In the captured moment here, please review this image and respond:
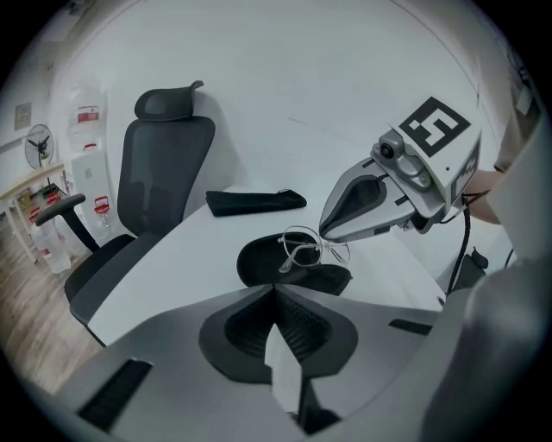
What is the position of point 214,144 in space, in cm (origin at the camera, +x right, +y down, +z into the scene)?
(-27.2, -33.7, 49.6)

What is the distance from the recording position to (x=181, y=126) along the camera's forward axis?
36.0 centimetres

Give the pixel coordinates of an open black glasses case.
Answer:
(263, 263)

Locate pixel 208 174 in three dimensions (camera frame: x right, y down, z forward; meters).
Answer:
(-0.325, -0.222, 0.567)

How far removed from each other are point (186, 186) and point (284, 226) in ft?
1.242

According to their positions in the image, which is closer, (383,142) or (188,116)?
(383,142)

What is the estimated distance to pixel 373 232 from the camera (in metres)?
0.118

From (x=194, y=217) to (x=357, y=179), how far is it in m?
0.334

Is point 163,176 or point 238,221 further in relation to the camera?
point 163,176

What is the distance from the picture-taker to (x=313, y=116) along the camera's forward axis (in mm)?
422

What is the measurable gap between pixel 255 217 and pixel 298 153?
33.9 centimetres

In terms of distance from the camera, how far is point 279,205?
1.479 feet

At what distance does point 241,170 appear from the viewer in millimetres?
552

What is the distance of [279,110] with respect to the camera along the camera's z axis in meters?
0.418

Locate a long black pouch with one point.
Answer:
(256, 203)

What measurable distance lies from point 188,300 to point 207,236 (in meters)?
0.138

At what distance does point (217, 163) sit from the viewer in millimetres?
539

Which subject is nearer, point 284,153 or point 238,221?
point 238,221

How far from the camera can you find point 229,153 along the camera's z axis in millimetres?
514

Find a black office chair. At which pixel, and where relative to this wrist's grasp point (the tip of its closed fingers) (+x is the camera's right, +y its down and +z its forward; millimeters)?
[165,165], offset (-444, -272, 289)
